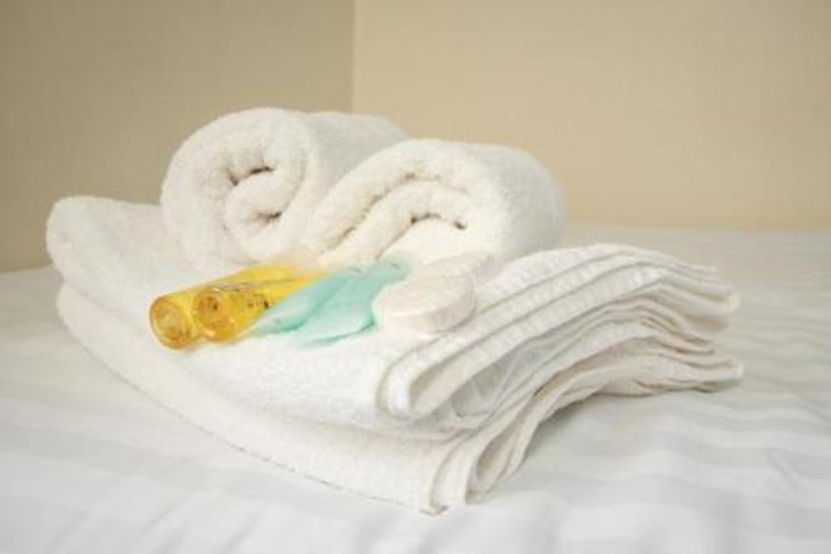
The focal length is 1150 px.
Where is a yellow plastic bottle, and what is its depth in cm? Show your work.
Position in the image: (183, 301)
Edge pixels: (153, 330), (291, 265)
Size in the image = sqrt((291 - 153)**2 + (330 - 265)**2) = 153 px
Physical size ~ 8.8 cm
Depth = focal length * physical size / size in the image = 1150 * 8.8 / 153 = 66.1 cm
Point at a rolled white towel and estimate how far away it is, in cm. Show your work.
Position in the image: (437, 203)
Edge pixels: (311, 220), (560, 197)
Size in the image = sqrt((560 - 311)**2 + (220 - 197)**2) = 250 px
Physical size ~ 16.9 cm
Depth = focal length * physical size / size in the image = 1150 * 16.9 / 250 = 77.7 cm
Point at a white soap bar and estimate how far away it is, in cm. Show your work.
Position in the image: (434, 295)
Edge pixels: (378, 321), (496, 265)
Size in the image = sqrt((496 - 378)**2 + (321 - 265)**2) = 131 px
Physical size ~ 6.9 cm
Depth = focal length * physical size / size in the image = 1150 * 6.9 / 131 = 60.6 cm
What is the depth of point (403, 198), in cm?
77.9
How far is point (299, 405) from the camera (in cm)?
59.7
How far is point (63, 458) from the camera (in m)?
0.633
